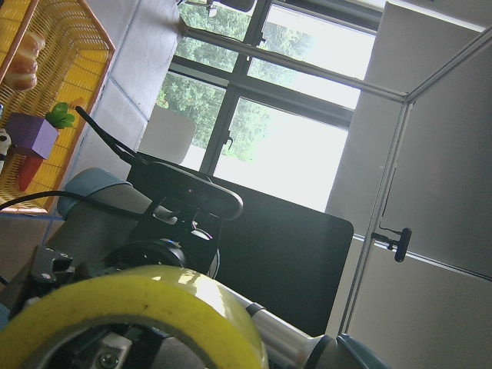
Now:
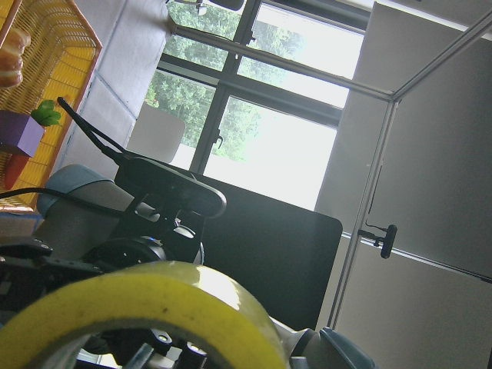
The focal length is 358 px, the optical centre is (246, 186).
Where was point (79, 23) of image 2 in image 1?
[93, 26]
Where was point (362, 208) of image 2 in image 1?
[376, 211]
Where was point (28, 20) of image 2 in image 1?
[42, 23]
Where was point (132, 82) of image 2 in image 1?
[144, 84]
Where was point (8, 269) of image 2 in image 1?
moved
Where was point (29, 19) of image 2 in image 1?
[43, 23]
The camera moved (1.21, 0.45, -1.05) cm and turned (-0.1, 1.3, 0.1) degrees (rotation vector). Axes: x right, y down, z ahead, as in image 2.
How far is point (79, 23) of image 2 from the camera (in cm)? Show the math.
Match in image 1: (93, 26)
Lens distortion: small
With the camera's turn undone = (93, 26) rotated by (0.1, -1.3, -0.1) degrees = (83, 24)
Shift in x = 83 - 79 = 4 px, too small to triangulate
Depth ≈ 72.1 cm
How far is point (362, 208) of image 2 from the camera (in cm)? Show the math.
Match in image 1: (376, 211)
Lens distortion: small
With the camera's turn undone = (376, 211) rotated by (0.1, -1.3, -0.1) degrees = (367, 210)
Shift in x = 367 - 362 = 5 px, too small to triangulate
Depth ≈ 136.5 cm
